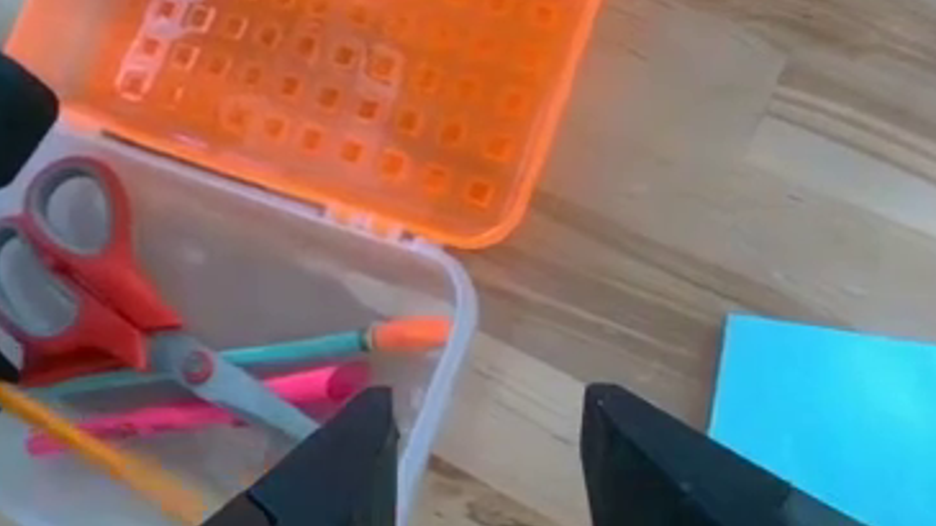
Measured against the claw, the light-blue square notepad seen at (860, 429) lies right.
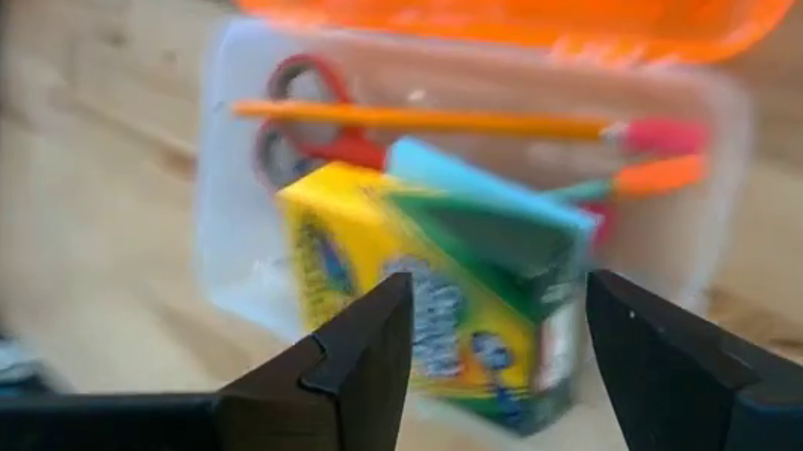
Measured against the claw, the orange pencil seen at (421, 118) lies left.
